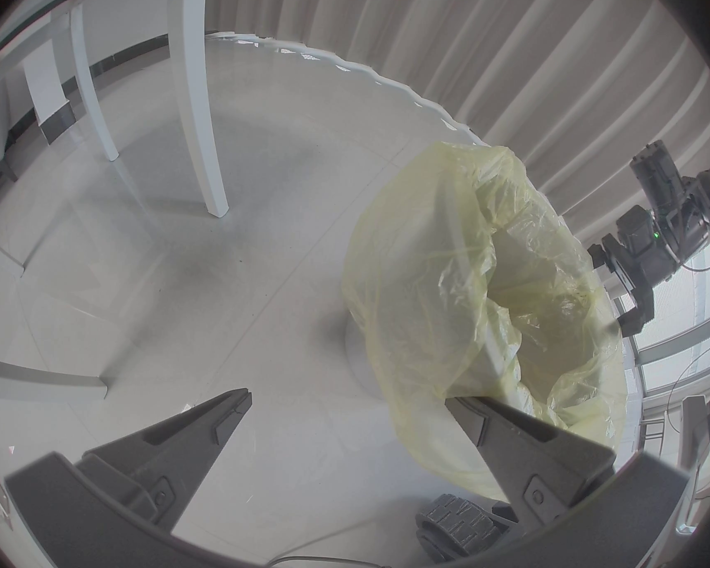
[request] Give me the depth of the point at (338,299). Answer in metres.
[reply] It's about 0.331 metres away.
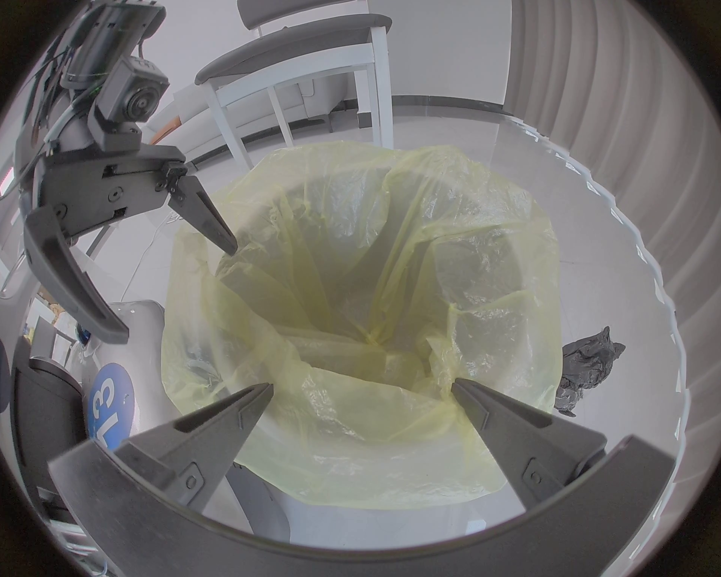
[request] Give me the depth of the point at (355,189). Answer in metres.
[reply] It's about 0.169 metres away.
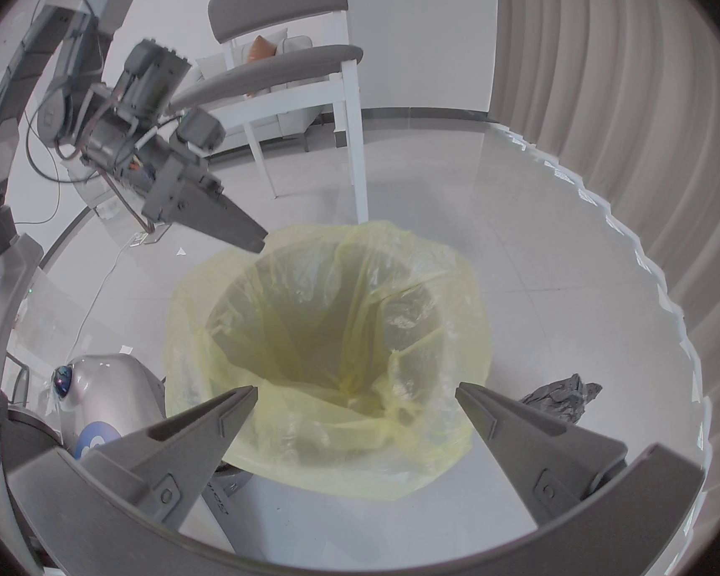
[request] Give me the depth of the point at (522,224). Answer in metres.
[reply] It's about 0.593 metres away.
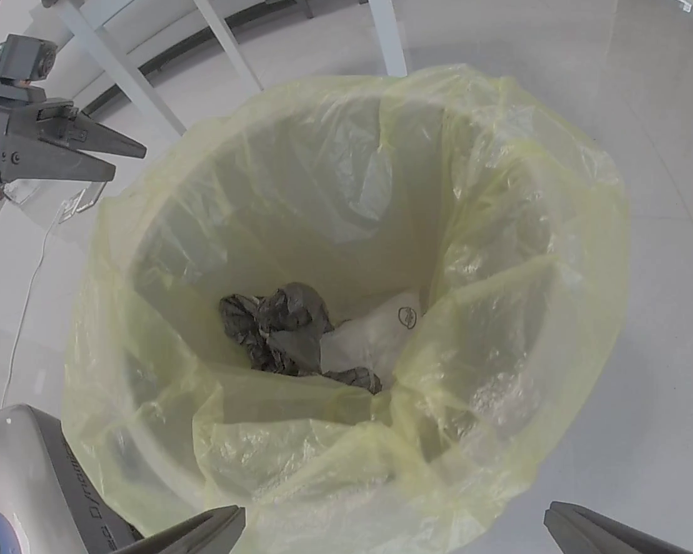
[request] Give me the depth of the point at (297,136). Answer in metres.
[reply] It's about 0.203 metres away.
